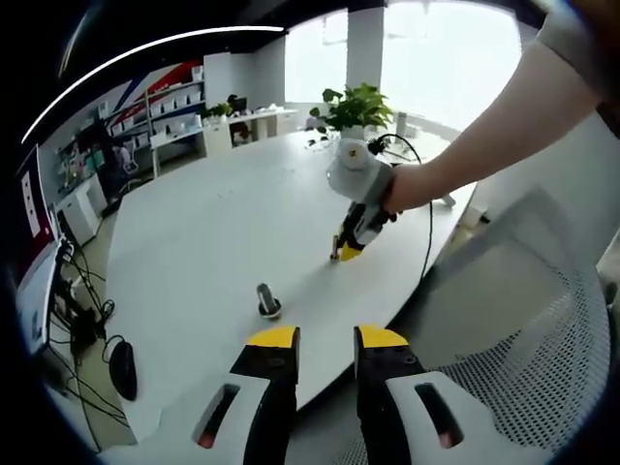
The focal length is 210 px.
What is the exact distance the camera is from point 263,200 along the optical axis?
56.6cm

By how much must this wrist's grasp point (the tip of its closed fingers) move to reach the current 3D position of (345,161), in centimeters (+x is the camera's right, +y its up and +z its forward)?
(2.7, 13.7, 10.2)

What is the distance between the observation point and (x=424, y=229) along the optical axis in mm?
476

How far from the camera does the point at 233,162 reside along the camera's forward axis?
0.854 metres

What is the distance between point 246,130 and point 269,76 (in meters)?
1.637

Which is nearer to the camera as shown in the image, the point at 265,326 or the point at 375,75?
the point at 265,326

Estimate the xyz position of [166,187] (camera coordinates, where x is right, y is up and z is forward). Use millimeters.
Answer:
(-699, 215, 691)

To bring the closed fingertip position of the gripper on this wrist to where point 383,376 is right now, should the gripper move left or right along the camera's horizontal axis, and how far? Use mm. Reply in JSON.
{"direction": "right", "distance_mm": 25}

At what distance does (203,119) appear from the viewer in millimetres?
2552

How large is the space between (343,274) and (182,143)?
5.229m

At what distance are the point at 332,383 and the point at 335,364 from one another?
0.027 metres

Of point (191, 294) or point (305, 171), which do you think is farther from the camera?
point (305, 171)

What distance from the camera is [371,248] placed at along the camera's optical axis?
0.419 metres

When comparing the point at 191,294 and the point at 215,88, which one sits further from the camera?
the point at 215,88

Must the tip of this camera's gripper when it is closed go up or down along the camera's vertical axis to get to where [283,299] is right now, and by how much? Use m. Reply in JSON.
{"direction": "down", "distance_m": 0.054}

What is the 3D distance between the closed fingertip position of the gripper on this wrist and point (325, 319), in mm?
189

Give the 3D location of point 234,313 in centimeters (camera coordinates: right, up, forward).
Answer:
(-14.5, -12.5, 29.5)

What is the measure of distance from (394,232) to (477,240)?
0.202 metres

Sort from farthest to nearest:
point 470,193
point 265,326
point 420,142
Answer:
point 420,142
point 470,193
point 265,326

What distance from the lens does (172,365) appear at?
0.204 m

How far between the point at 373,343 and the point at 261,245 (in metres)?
0.369

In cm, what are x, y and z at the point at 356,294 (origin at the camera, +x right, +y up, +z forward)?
(5.3, -9.8, 33.2)

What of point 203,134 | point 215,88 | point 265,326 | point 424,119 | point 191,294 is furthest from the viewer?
point 215,88

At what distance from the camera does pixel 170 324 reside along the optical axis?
26.0cm

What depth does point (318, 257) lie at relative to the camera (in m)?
0.397

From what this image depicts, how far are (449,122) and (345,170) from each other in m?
2.615

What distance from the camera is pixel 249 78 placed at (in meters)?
4.051
